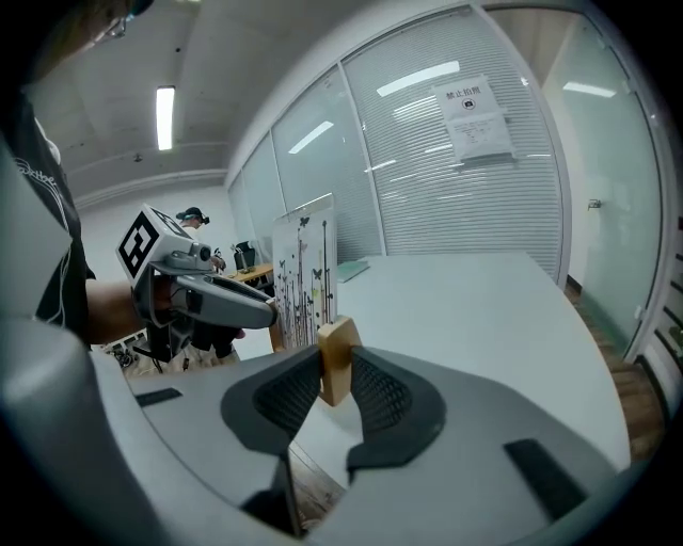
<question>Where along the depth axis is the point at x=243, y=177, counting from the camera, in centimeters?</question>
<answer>Approximately 238.2 centimeters.</answer>
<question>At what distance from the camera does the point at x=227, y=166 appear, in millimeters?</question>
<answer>Roughly 2704 millimeters from the viewpoint.</answer>
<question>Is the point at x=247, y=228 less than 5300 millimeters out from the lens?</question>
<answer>yes</answer>
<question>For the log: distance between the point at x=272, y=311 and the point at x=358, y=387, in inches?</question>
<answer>Around 4.1 inches, point to point.</answer>
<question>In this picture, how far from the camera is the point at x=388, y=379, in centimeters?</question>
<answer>It's about 7.2 centimeters away.</answer>
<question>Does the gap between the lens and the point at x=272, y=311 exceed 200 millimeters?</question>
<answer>no</answer>
